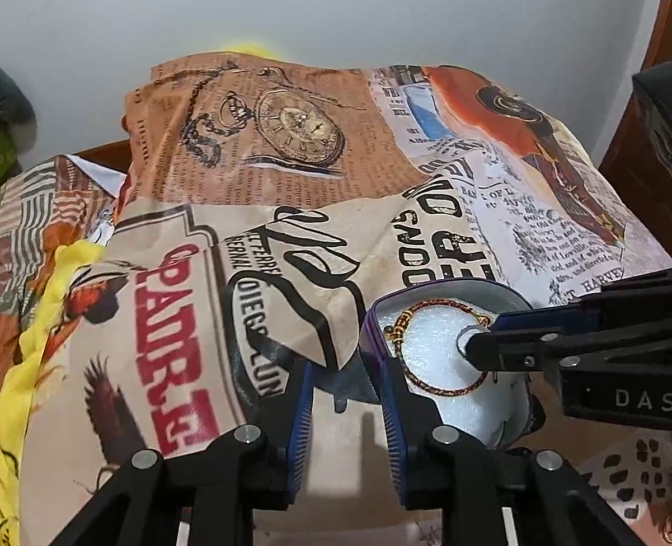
What's nearer the camera in this picture, the point at (x=67, y=312) or the point at (x=484, y=360)? Answer: The point at (x=484, y=360)
From the viewpoint of this shot, is the point at (x=611, y=252) under 5 in away? Answer: No
How far is the point at (x=386, y=277) from me, looking through this camera? Answer: 8.7 in
depth from camera for the point at (x=376, y=62) Answer: 45.3 in
Please verify whether the lens is less than 2 in from the point at (x=596, y=352). Answer: No
Estimate the camera's range to the point at (x=479, y=9). Answer: 39.2 in
